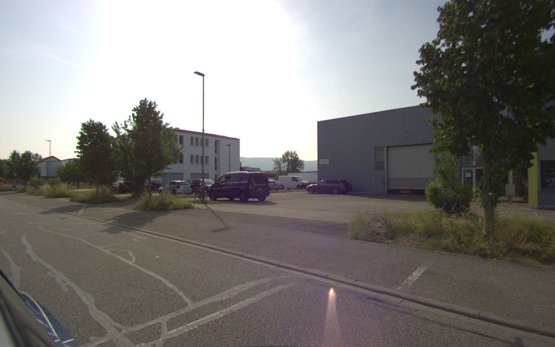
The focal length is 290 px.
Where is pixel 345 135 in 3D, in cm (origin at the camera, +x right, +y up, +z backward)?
(759, 381, -3030)

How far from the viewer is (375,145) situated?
28139mm

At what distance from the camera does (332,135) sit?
31.3 metres

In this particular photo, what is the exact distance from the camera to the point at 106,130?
22287 mm

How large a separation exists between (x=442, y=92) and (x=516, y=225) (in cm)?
310

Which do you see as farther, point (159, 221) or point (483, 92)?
point (159, 221)

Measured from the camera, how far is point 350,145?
29897 millimetres

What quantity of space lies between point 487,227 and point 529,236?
730 mm

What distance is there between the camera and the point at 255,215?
11532mm

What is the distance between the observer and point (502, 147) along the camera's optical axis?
608cm

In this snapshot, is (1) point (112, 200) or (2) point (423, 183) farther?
(2) point (423, 183)

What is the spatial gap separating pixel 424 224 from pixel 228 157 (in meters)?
49.8

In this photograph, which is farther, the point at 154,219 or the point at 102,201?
the point at 102,201

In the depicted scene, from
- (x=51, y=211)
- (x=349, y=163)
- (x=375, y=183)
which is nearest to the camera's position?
(x=51, y=211)

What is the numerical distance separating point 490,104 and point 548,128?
1.07 m

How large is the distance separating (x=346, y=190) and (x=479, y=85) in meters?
22.4

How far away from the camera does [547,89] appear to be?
555cm

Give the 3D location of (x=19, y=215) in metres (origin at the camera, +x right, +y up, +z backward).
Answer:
(-12.53, -2.06, -14.26)

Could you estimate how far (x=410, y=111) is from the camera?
85.4 ft

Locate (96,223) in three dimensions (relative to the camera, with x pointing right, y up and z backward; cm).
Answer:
(-672, -189, -1098)

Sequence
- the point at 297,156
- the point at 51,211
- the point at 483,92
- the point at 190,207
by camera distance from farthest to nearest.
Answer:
the point at 297,156
the point at 51,211
the point at 190,207
the point at 483,92

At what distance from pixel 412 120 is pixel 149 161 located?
2216 cm

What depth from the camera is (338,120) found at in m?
31.0
